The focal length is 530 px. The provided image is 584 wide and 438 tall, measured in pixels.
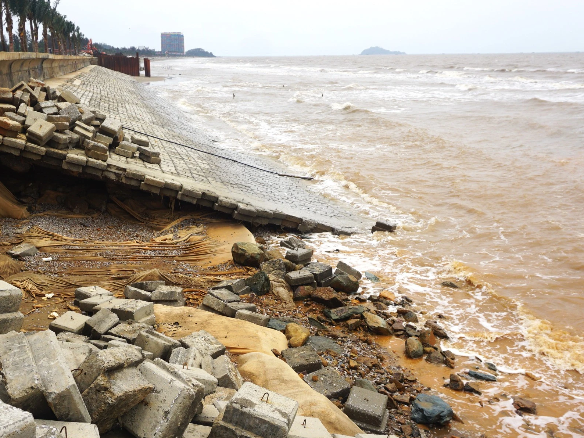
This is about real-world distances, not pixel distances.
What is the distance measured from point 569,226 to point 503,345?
20.6 ft

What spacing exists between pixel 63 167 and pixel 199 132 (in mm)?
12699

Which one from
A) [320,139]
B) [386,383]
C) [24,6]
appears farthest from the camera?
[24,6]

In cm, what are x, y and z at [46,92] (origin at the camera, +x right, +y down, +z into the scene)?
(-536, -276, 1103)

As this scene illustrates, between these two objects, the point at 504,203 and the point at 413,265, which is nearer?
the point at 413,265

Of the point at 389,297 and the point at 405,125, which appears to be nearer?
the point at 389,297

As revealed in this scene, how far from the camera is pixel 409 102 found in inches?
1525

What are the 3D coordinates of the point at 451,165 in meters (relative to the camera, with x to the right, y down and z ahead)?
(5.42, -1.85, 18.80)

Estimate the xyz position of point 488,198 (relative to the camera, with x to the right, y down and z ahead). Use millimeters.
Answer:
(5273, -538, 14909)

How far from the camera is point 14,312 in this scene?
3943mm

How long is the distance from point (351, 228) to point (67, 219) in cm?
598

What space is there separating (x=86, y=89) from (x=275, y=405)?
2308cm

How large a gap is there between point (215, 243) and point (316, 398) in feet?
16.0

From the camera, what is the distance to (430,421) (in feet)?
18.7

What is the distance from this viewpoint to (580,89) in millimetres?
44019

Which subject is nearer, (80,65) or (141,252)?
(141,252)

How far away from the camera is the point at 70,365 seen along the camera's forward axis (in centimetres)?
354

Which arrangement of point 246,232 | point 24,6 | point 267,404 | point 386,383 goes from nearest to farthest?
point 267,404 < point 386,383 < point 246,232 < point 24,6

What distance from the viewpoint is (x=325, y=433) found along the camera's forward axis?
405 centimetres

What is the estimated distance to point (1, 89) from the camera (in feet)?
32.4

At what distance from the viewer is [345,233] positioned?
37.6 ft

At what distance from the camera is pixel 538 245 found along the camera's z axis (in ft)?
38.0

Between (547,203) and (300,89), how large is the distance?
119 feet
